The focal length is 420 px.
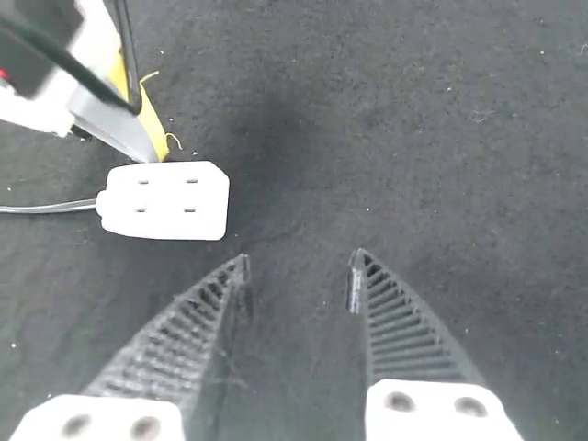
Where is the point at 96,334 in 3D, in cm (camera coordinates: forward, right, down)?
(17.5, -8.0, 5.0)

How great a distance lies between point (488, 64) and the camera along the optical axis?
0.193 metres

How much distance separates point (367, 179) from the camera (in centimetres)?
18.2

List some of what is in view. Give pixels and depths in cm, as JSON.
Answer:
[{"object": "socket", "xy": [163, 201], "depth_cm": 16.2}]

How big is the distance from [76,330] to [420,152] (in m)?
0.166

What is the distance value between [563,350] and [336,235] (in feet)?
0.306

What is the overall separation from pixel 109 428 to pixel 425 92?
0.179 meters

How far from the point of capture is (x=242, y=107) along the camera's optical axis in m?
0.201

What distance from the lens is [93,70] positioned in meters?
0.130

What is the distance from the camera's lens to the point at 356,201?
180mm

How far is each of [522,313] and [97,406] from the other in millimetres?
149

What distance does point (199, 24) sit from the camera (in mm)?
219

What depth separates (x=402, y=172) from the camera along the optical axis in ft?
0.596

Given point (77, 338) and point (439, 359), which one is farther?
point (77, 338)

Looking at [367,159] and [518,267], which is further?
[367,159]

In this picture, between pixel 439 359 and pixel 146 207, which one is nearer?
pixel 439 359

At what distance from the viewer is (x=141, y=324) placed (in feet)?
0.570

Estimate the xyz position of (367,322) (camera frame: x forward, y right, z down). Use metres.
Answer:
(0.104, 0.020, 0.027)
